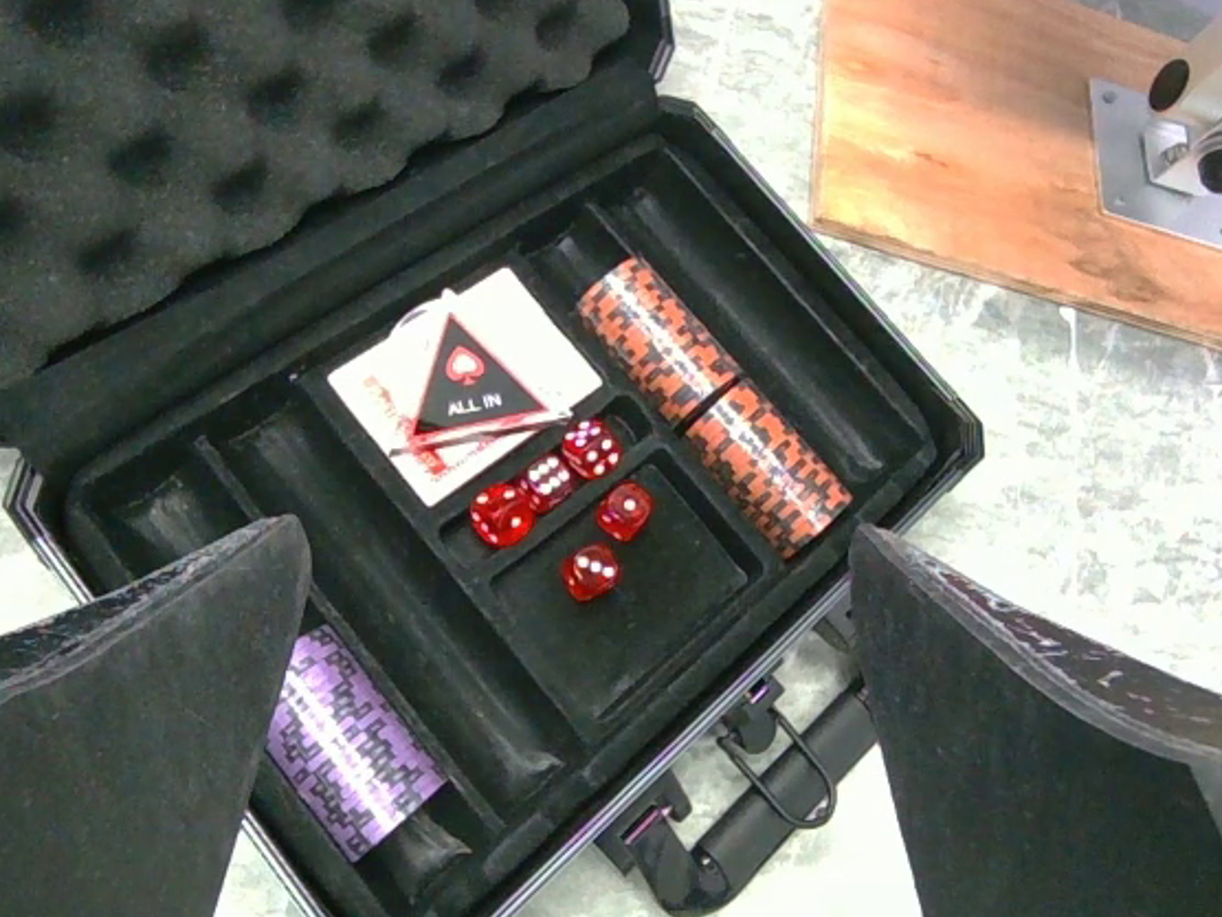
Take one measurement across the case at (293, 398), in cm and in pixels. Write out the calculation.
Real span ≈ 31.0 cm
Endpoints: (67, 577), (673, 99)
Apparent span = sqrt((673 - 67)^2 + (577 - 99)^2) = 772 px
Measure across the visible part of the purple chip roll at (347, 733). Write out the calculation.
Real span ≈ 3.8 cm
Endpoints: (289, 779), (388, 703)
Apparent span = sqrt((388 - 289)^2 + (779 - 703)^2) = 125 px
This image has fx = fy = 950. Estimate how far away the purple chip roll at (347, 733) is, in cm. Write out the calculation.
Depth = focal length * real span / apparent span = 950 * 3.8 / 125 = 28.9 cm
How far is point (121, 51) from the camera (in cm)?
29.2
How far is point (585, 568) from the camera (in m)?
0.37
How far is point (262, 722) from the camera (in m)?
0.13
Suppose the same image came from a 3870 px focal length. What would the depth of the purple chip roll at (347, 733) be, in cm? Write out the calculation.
Depth = focal length * real span / apparent span = 3870 * 3.8 / 125 = 117.6 cm
